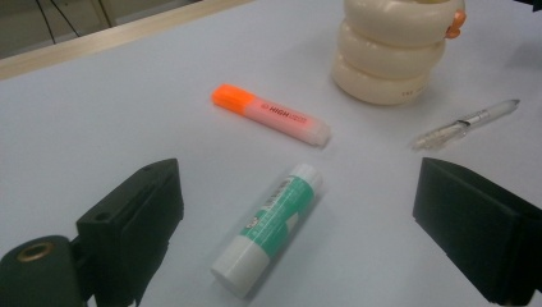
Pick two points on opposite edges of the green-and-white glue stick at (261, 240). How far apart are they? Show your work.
Real span ≈ 9.6 cm
Opposite edges: (225, 285), (318, 174)
Span in the image = √((318 − 225)² + (285 − 174)²) = 145 px
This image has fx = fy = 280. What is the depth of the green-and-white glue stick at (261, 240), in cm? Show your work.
Depth = focal length × real span / span in the image = 280 × 9.6 / 145 = 18.5 cm
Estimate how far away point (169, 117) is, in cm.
27.0
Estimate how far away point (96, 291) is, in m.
0.061
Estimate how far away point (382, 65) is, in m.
0.251
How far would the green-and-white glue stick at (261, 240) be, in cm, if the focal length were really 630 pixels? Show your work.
Depth = focal length × real span / span in the image = 630 × 9.6 / 145 = 41.7 cm
